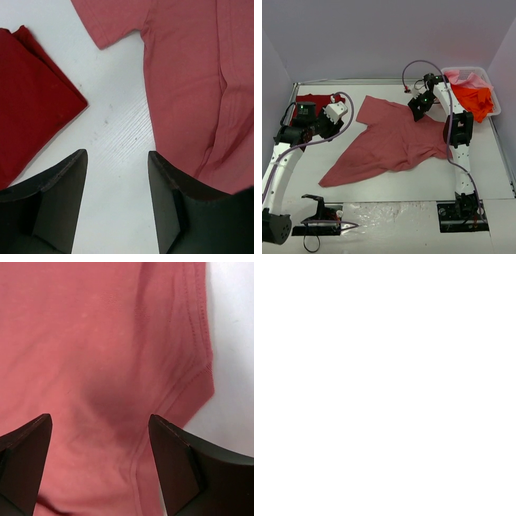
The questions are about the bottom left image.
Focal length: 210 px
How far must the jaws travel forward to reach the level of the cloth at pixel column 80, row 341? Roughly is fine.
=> 6 centimetres ahead.
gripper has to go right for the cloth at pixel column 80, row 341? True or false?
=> false
